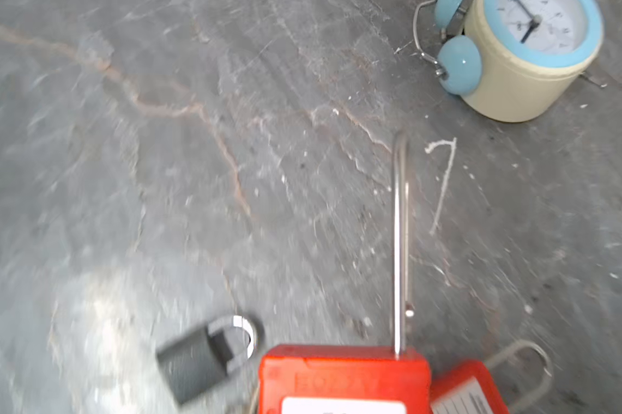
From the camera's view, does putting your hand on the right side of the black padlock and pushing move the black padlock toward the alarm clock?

no

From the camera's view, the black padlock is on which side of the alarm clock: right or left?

left

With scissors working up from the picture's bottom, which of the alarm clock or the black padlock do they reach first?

the black padlock

